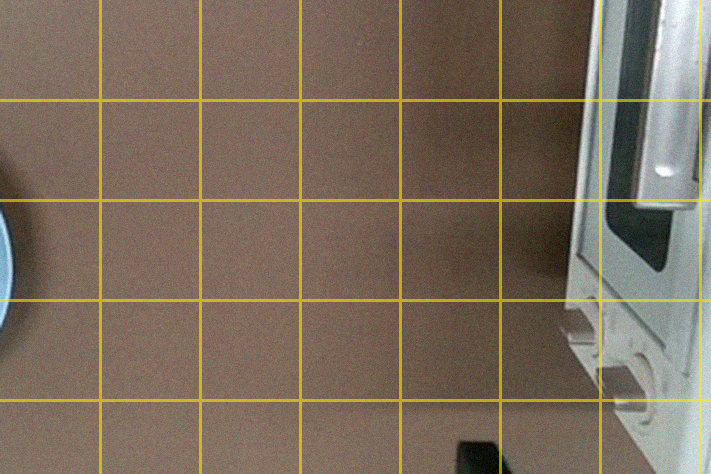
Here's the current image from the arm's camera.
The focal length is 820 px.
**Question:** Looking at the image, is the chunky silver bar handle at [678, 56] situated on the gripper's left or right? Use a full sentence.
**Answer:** With the gripper as reference, the chunky silver bar handle at [678, 56] sits to the right.

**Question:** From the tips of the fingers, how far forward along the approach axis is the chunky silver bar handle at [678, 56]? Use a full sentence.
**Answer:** Along where the gripper points, the separation between its tips and the chunky silver bar handle at [678, 56] is 21.1 centimetres.

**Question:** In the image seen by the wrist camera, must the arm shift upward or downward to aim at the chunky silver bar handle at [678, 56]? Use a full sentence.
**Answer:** Aiming the end effector at the chunky silver bar handle at [678, 56] requires, in the camera image, a move up.

